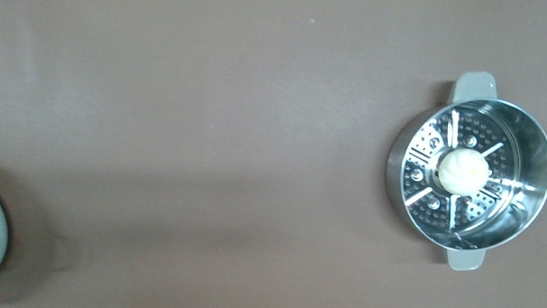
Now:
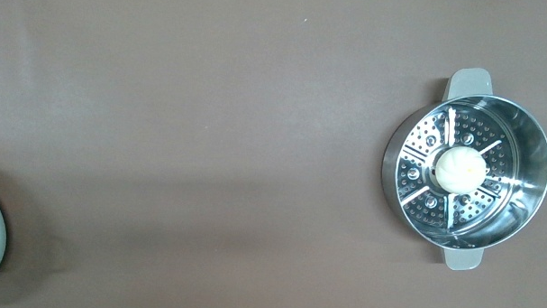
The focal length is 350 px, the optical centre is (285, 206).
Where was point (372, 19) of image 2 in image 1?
[378, 21]
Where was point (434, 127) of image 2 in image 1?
[438, 129]
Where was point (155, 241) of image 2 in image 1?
[159, 240]
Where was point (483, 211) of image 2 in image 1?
[484, 213]
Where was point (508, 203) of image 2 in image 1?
[509, 205]
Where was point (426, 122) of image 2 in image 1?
[430, 124]
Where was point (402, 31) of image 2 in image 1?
[408, 33]
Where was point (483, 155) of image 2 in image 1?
[486, 158]
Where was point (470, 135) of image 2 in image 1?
[473, 138]
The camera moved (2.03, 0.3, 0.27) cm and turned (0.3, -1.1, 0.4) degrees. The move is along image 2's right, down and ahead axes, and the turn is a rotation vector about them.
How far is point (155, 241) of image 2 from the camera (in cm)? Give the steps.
Match in image 1: (159, 240)
Lens distortion: small
Corrected for the turn = (159, 240) rotated by (-0.3, 1.1, -0.4) degrees = (167, 242)
Shift in x = 167 - 155 = 12 px
Pixels from centre = 167 - 285 = -118 px
Depth = (focal length × move right - pixels from centre × move ahead) / shift = (350 × 2.03 - (-118) × 0.27) / 12 = (710.5 - (-31.86)) / 12 = 742.36 / 12 = 61.9 cm
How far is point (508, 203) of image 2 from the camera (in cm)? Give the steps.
Match in image 1: (509, 205)
Lens distortion: small
Corrected for the turn = (509, 205) rotated by (-0.3, 1.1, -0.4) degrees = (519, 205)
Shift in x = 519 - 508 = 11 px
Pixels from centre = 519 - 285 = 234 px
Depth = (focal length × move right - pixels from centre × move ahead) / shift = (350 × 2.03 - 234 × 0.27) / 11 = (710.5 - 63.18) / 11 = 647.32 / 11 = 58.8 cm
